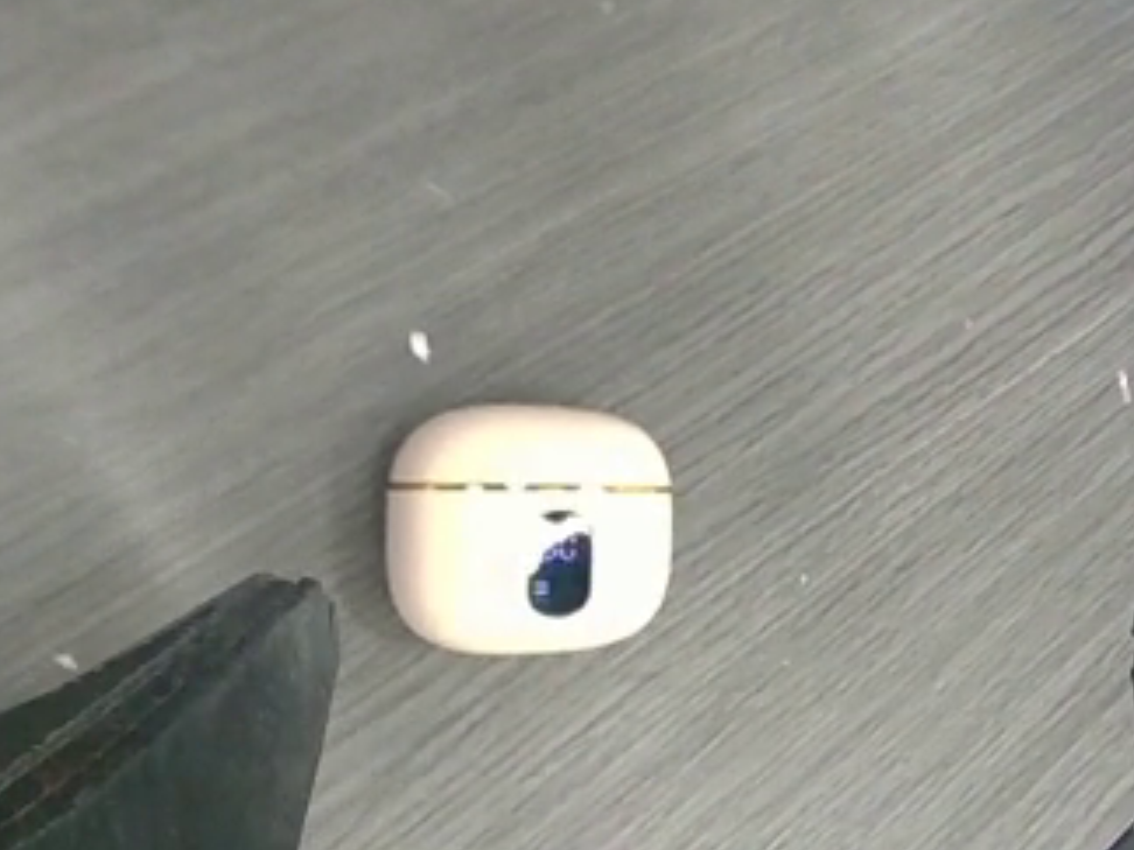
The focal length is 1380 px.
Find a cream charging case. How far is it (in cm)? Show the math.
Pixel: (526, 526)
Edges: (386, 531), (670, 531)
Span in the image = 670 - 386 = 284 px
True span: about 5.1 cm
Distance = focal length * true span / span in the image = 1380 * 5.1 / 284 = 24.8 cm
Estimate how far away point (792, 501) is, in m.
0.298
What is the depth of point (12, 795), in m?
0.088
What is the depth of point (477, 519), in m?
0.236
